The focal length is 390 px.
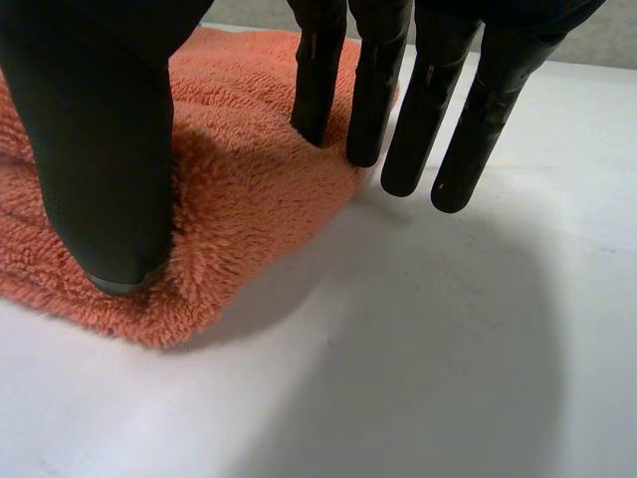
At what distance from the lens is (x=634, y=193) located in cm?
19.0

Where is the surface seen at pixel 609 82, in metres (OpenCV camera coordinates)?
(0.327, -0.170, 0.431)

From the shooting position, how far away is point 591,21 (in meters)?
0.531

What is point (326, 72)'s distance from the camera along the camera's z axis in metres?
0.136

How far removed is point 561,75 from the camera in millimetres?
456

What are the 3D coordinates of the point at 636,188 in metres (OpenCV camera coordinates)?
(0.160, -0.024, 0.194)

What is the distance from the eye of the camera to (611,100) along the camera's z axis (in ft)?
1.166

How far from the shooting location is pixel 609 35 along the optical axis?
0.527 m

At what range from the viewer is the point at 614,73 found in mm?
490

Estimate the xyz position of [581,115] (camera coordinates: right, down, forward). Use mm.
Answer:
(209, -95, 304)

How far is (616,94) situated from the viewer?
0.378 m

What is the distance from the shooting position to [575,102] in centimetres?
34.1
